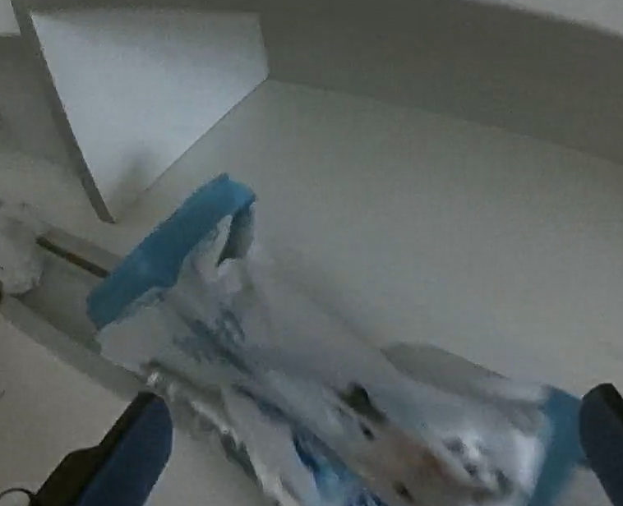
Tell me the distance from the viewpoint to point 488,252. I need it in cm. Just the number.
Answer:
20.1
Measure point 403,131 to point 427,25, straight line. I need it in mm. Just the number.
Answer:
174
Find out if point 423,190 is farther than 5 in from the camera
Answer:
Yes
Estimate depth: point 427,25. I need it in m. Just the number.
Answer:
0.091
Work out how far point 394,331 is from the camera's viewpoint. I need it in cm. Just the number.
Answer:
18.2
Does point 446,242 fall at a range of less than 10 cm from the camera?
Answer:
No
